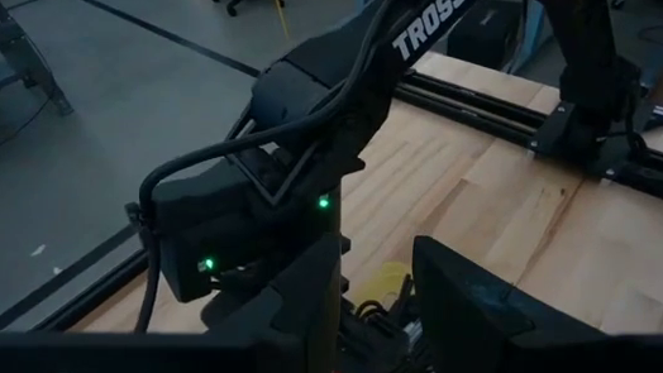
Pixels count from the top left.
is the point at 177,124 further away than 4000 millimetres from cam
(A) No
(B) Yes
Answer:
(A)
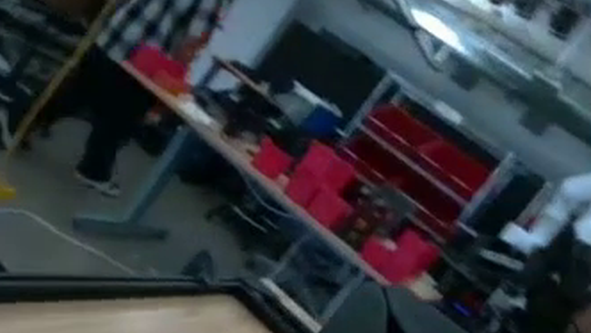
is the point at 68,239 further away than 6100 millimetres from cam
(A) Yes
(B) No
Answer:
(B)
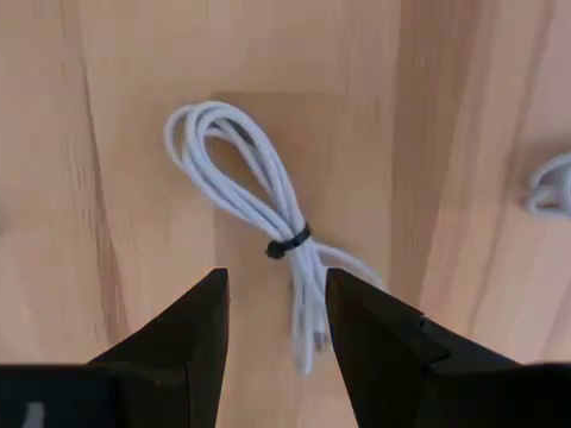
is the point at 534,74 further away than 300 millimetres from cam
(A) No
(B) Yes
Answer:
(A)
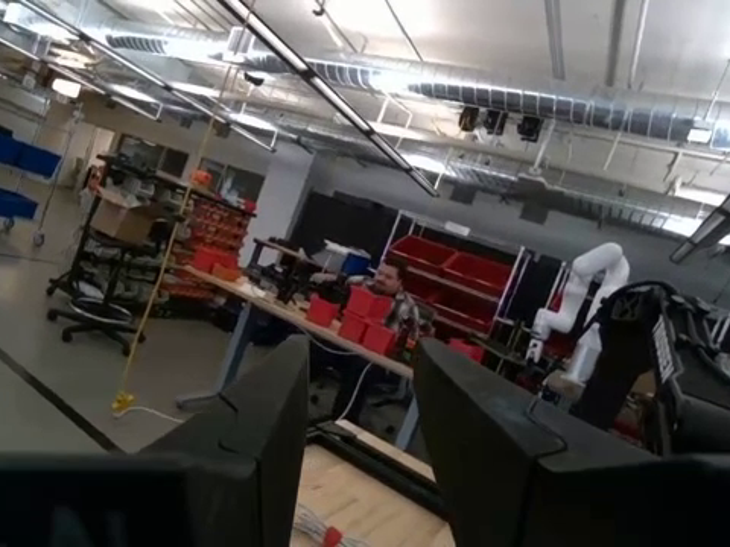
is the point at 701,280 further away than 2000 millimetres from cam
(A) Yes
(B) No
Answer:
(A)
